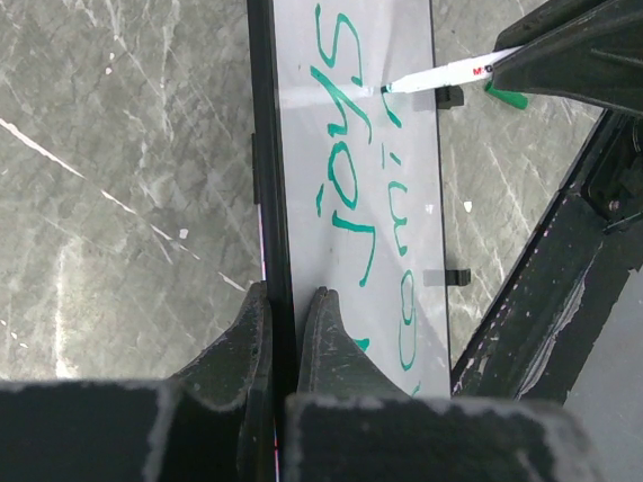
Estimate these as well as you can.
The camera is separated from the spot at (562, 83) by 19.1 cm.
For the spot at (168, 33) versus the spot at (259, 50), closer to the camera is the spot at (259, 50).
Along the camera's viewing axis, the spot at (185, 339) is 34.8 cm out.
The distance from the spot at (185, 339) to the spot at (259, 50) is 26.6 cm.
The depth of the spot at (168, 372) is 34.4 cm.
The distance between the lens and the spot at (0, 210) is 30.8 cm.
